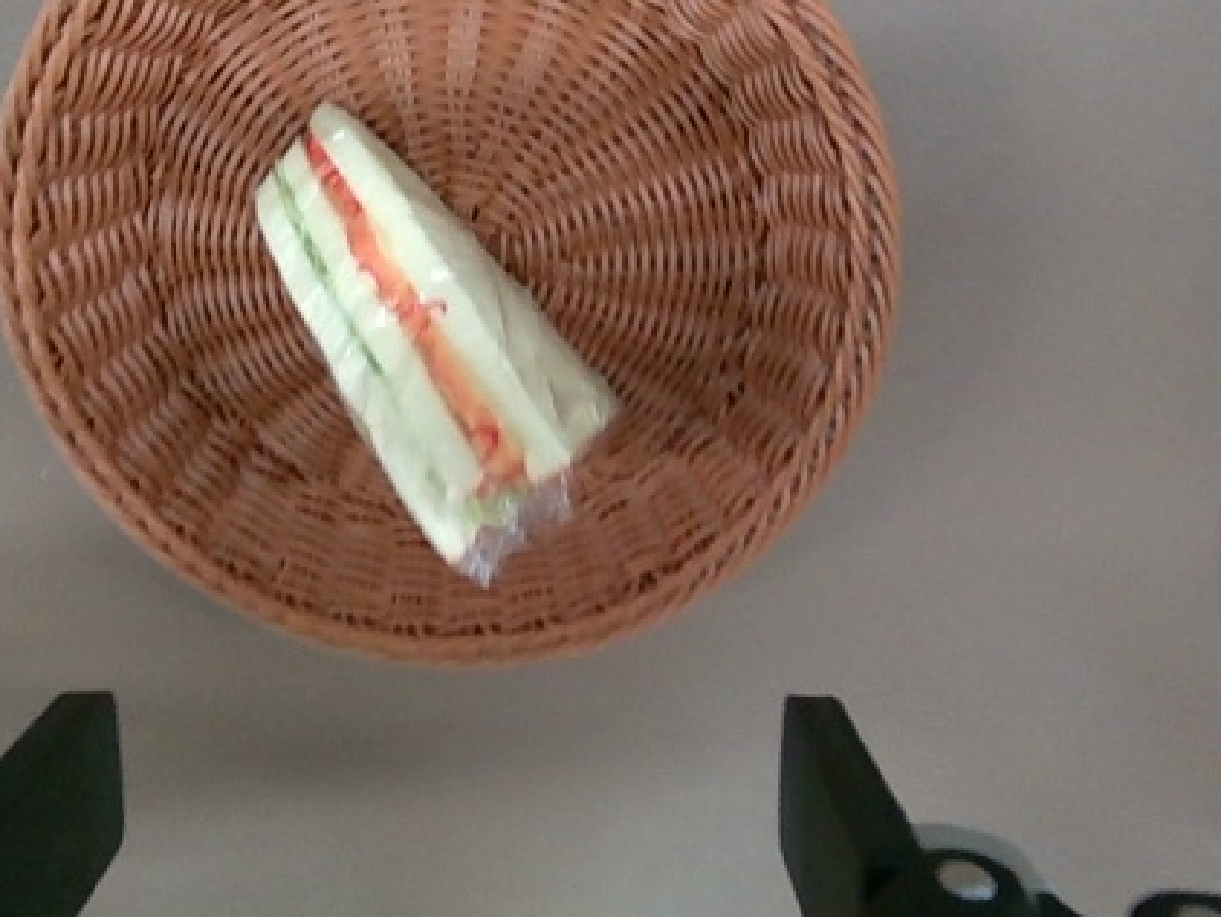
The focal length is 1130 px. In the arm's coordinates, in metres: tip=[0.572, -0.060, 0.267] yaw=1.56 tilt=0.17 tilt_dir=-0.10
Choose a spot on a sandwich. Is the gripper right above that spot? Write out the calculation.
Sandwich: at (435, 345)
Spot straight below the gripper: (505, 339)
Error right in the picture ~ -0.020 m
Error up in the picture ~ -0.002 m
Picture right, in the arm's axes = (cos(yaw), sin(yaw)) = (cos(1.56), sin(1.56)) = (0.011, 1.000)
Picture up, in the arm's axes = (-sin(yaw), cos(yaw)) = (-1.000, 0.011)
Move = error right * picture right + error up * picture up = -0.020 * (0.011, 1.000) + (-0.002) * (-1.000, 0.011) = (0.002, -0.020) m
New position = tip + move = (0.572, -0.060) + (0.002, -0.020) = (0.574, -0.080) m
Distance to move = sqrt(0.002**2 + (-0.020)**2) = 0.02010 m
Lined up (within 0.02 m)? 0.02010 >= 0.02, so no
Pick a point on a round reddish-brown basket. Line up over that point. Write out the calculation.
Round reddish-brown basket: at (768, 221)
Spot straight below the gripper: (505, 339)
Error right in the picture ~ 0.090 m
Error up in the picture ~ 0.016 m
Picture right, in the arm's axes = (cos(yaw), sin(yaw)) = (cos(1.56), sin(1.56)) = (0.011, 1.000)
Picture up, in the arm's axes = (-sin(yaw), cos(yaw)) = (-1.000, 0.011)
Move = error right * picture right + error up * picture up = 0.090 * (0.011, 1.000) + 0.016 * (-1.000, 0.011) = (-0.015, 0.090) m
New position = tip + move = (0.572, -0.060) + (-0.015, 0.090) = (0.557, 0.030) m
Distance to move = sqrt((-0.015)**2 + 0.090**2) = 0.091 m
Lined up before the move (within 0.02 m)? 0.091 >= 0.02, so no
